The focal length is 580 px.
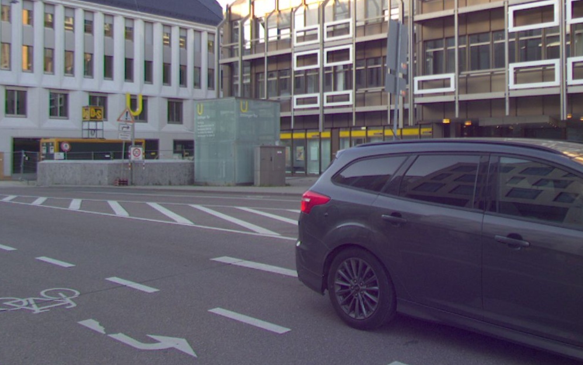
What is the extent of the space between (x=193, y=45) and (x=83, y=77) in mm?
10323

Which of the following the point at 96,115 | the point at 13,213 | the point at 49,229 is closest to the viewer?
the point at 49,229

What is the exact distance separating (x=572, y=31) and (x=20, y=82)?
3706 cm

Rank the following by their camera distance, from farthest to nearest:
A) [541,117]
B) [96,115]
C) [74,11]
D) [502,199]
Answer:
[74,11], [96,115], [541,117], [502,199]

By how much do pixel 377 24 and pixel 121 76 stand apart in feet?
78.3

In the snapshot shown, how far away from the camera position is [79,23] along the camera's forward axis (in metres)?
46.0

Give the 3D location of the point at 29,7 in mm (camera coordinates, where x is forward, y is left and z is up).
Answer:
(43926, 18971, 12459)

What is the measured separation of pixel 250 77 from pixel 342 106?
31.2 feet

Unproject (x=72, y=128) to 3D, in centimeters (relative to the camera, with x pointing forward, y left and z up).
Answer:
(4615, 1648, 410)

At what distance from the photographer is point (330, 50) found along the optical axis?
34.9m

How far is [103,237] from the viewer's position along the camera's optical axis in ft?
32.9

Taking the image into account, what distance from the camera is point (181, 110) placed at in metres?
52.6

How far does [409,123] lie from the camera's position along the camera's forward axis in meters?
32.5

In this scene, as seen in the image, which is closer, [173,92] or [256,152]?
[256,152]

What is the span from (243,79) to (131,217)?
32.5 m

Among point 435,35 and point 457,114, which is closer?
point 457,114

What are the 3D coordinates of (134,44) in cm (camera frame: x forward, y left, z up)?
(4926, 1293, 1115)

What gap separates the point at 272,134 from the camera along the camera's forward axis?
95.3ft

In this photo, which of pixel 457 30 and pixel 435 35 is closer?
pixel 457 30

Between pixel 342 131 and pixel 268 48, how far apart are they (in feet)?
27.5

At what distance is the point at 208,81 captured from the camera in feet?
178

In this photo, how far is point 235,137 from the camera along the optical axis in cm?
2766

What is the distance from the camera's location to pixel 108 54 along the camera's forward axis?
47881mm
